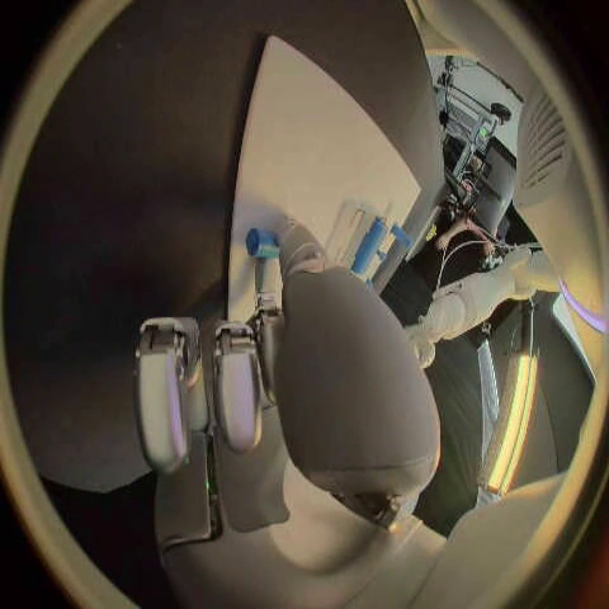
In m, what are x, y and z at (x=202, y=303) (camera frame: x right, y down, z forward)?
(-0.073, 0.001, 0.115)

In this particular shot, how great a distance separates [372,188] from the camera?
16.7 cm

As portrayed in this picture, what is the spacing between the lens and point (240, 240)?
0.104m

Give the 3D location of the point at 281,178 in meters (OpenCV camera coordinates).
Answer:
(-0.012, -0.062, 0.096)

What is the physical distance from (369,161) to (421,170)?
21.3 cm

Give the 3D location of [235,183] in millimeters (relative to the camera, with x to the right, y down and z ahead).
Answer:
(-36, -53, 82)

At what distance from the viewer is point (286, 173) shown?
0.315 ft

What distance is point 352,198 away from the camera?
0.509ft

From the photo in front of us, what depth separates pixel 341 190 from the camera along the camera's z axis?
13.9cm

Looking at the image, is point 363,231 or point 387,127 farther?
point 363,231

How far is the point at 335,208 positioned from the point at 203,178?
116 millimetres

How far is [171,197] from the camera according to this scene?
0.208 ft

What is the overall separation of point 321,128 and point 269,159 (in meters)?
0.041

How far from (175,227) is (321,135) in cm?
10.0

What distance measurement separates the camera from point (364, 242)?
7.50 inches

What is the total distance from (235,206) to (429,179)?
0.453 meters

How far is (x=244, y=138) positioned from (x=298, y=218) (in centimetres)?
6.6

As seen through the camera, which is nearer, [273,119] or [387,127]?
[273,119]

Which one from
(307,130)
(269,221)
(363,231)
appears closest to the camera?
(307,130)

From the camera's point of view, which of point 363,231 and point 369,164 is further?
point 363,231

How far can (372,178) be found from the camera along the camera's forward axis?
0.511ft

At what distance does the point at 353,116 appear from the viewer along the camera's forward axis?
95 mm

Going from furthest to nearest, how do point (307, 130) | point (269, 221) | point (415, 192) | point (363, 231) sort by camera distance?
point (415, 192) > point (363, 231) > point (269, 221) > point (307, 130)
